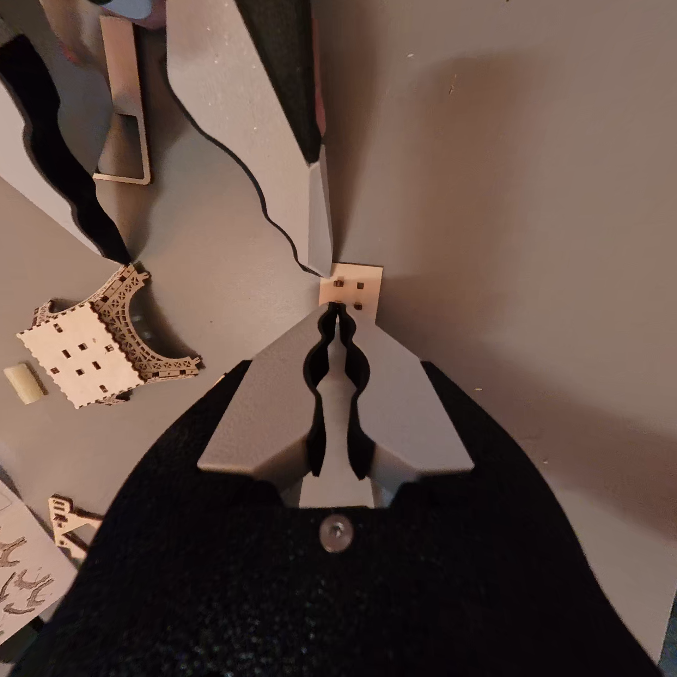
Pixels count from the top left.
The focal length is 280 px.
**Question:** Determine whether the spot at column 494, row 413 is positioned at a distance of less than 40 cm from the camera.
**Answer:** Yes

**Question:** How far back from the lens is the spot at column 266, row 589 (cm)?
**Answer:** 4 cm

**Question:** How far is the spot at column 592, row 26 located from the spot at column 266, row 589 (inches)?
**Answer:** 8 in

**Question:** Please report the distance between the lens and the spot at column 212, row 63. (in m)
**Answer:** 0.07 m

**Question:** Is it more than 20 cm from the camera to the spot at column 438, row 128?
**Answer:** No

